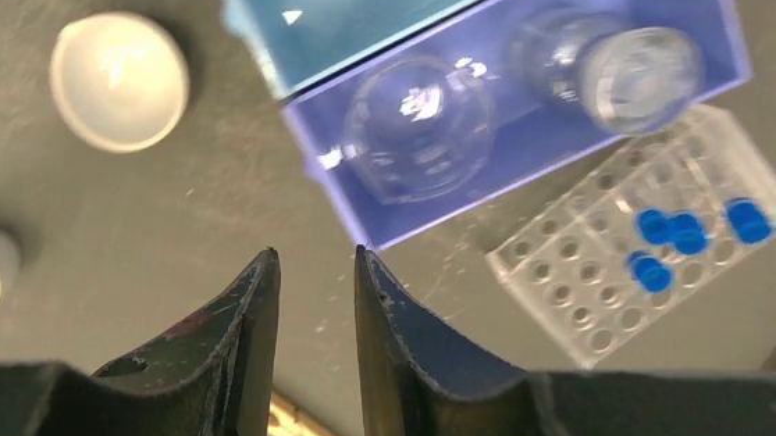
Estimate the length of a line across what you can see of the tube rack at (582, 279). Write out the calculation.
Real span ≈ 13.3 cm
Edges: (529, 311), (758, 151)
Span in pixels = √((758 − 529)² + (311 − 151)²) = 279 px
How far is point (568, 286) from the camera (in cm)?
29.6
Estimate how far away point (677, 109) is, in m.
0.197
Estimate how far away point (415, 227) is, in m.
0.229
